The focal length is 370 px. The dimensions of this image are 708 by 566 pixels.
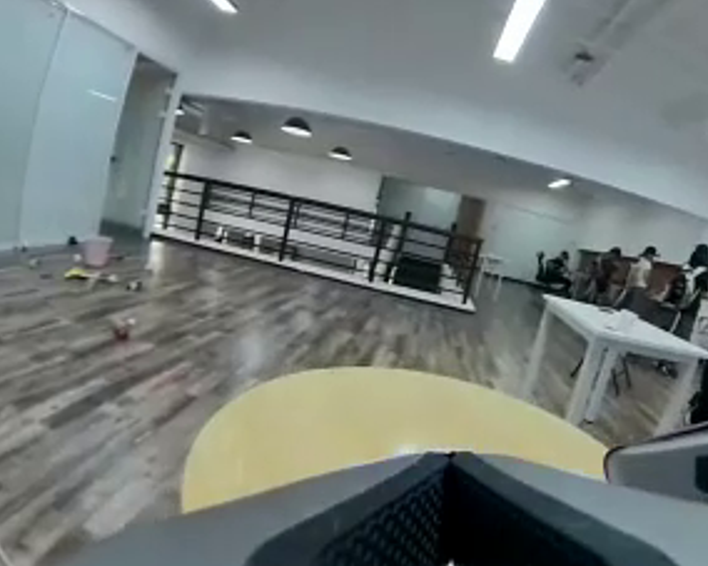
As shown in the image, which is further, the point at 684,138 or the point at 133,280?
the point at 684,138

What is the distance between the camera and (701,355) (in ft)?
3.84

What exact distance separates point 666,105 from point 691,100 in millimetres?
379

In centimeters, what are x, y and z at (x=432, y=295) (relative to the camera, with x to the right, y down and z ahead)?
(103.2, 16.8, 494.4)

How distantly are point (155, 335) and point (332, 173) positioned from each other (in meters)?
3.90

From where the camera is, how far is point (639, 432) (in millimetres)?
1926

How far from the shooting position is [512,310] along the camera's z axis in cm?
494.3

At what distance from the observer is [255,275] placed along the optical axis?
14.276 feet

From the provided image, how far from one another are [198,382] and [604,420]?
248.0 centimetres

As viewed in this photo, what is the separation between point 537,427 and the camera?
552 mm

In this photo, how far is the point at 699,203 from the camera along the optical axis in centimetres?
384.0

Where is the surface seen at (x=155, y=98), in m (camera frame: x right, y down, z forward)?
(-2.777, -2.446, 4.787)

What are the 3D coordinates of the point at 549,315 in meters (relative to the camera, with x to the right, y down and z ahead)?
(1.147, 0.198, 2.027)

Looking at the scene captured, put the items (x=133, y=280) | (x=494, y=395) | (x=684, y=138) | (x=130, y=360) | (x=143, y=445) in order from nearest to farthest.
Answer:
(x=494, y=395), (x=143, y=445), (x=130, y=360), (x=133, y=280), (x=684, y=138)

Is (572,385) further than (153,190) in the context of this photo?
No

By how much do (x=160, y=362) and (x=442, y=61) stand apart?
14.776 ft

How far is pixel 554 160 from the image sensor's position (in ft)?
13.99

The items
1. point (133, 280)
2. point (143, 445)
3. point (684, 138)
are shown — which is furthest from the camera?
point (684, 138)

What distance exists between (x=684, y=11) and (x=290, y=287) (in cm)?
478.2

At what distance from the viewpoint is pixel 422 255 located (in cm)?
516.0

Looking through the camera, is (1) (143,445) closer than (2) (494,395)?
No

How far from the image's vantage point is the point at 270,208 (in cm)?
528.7

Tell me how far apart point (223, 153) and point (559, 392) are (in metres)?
5.71
